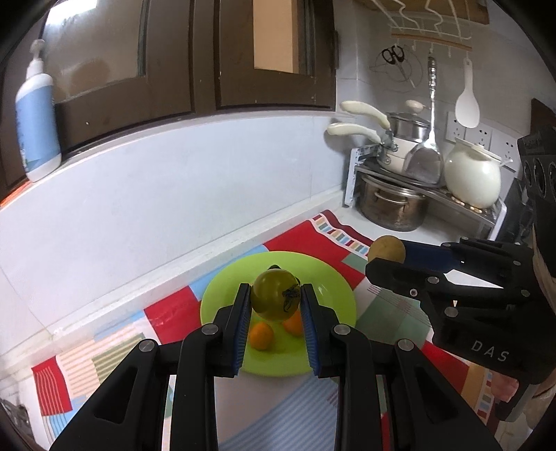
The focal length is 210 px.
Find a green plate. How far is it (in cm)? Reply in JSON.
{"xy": [286, 357], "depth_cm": 22.1}
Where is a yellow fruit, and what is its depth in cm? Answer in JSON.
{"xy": [389, 248], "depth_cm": 12.9}
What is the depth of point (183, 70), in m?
0.228
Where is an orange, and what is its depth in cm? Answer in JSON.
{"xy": [292, 324], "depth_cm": 23.9}
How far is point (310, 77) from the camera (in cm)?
39.2
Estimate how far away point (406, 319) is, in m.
0.261
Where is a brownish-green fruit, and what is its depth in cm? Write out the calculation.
Position in the image: (275, 291)
Edge pixels: (250, 293), (300, 295)
Size in pixels = sqrt((300 - 250)^2 + (295 - 293)^2) = 50 px
True size ≈ 2.6 cm
Distance from the camera = focal length * true size / size in pixels = 210 * 2.6 / 50 = 10.9 cm
